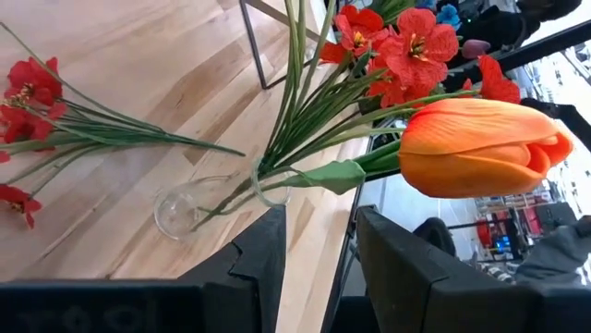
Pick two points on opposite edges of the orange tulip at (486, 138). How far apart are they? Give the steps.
Real size ≈ 2.9 cm
Edge pixels: (486, 99), (486, 196)
Apparent size = 196 - 99 = 97 px
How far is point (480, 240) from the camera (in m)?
3.905
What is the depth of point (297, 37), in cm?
19.4
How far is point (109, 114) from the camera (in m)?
0.302
